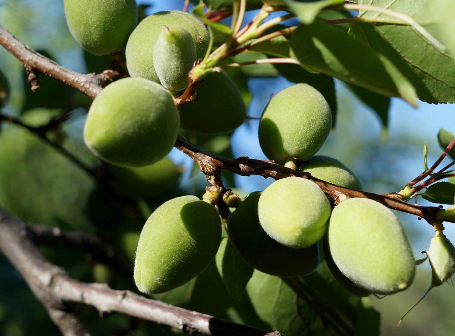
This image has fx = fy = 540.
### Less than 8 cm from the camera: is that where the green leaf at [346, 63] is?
No

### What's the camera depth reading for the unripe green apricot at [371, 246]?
17.9 cm

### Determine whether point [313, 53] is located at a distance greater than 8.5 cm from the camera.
Yes

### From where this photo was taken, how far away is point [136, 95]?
17.6 cm

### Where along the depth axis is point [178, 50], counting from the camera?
19.6 cm

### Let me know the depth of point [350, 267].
18.5 cm

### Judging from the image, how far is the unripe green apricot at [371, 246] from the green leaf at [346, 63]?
6.1 cm

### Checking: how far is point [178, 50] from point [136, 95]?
3.1 cm

